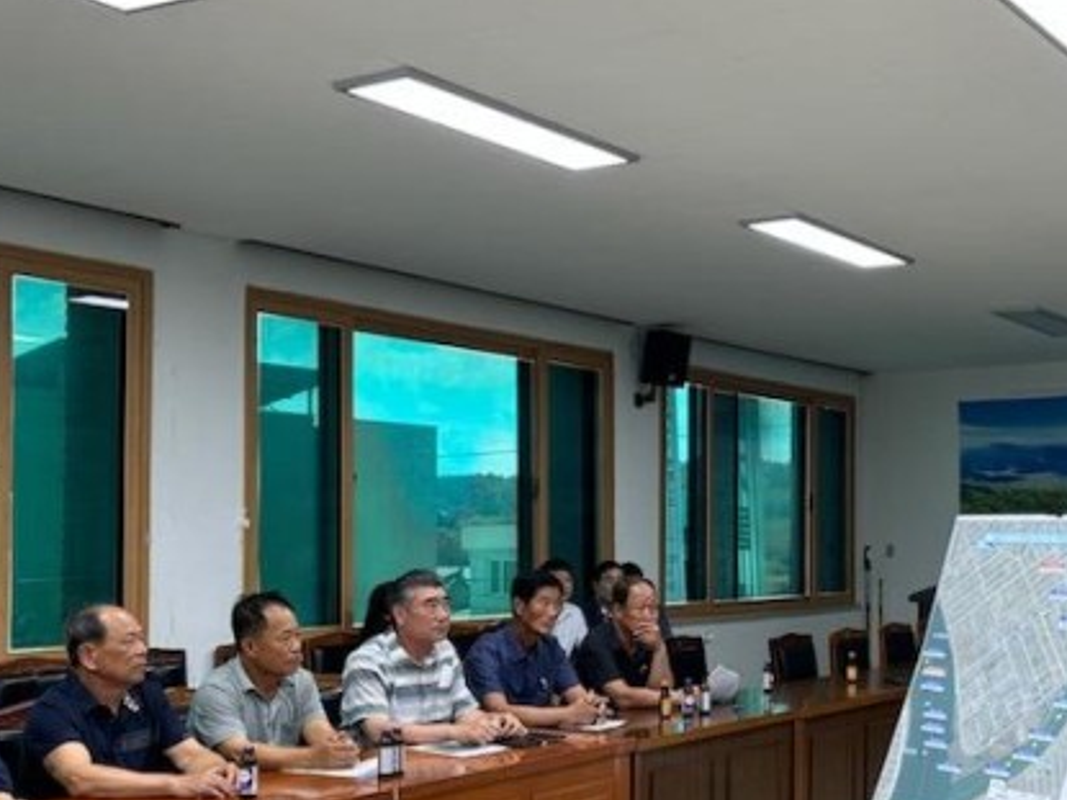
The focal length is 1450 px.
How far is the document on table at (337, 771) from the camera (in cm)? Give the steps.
Opposite edges: (283, 771), (378, 771)
True size: about 26.6 cm
Apparent size = 378 - 283 = 95 px
Depth = focal length * true size / apparent size = 1450 * 26.6 / 95 = 406.0 cm
